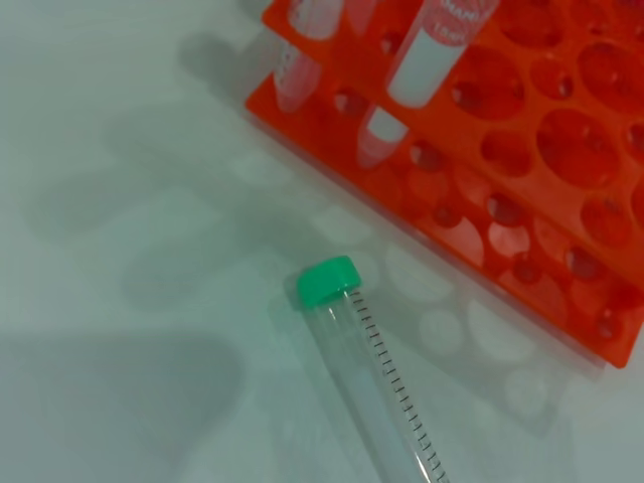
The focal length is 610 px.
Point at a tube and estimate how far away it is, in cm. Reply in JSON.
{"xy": [373, 382], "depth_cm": 20.8}
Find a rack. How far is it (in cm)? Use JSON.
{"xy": [401, 196], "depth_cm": 22.7}
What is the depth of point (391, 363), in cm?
21.2
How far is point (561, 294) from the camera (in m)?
0.227
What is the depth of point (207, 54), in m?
0.239
